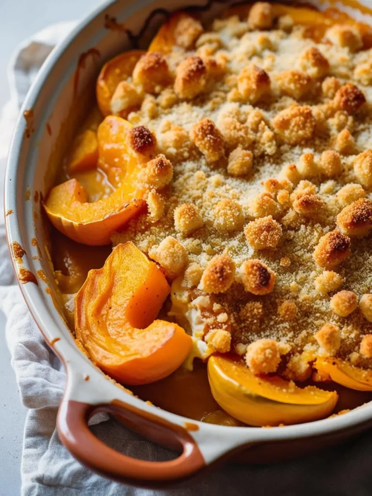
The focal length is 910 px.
**Question:** What distance is the squash slice at <128, 318> from the camera at in mm?
**Answer:** 504 mm

**Question:** I need to know: is the brown dish handle at <119, 460> nearer the camera than pixel <340, 123> is? Yes or no?
**Answer:** Yes

**Question:** Is distance camera to the golden brown crumb at <208, 140> smaller than 400 mm? Yes or no?
**Answer:** No

**Question:** Next: pixel <152, 413> or pixel <314, 179>, which is closer to the camera?
**Answer:** Pixel <152, 413>

**Question:** Taking 980 mm as the threshold, is pixel <302, 235> beyond it from the camera? Yes or no?
**Answer:** No

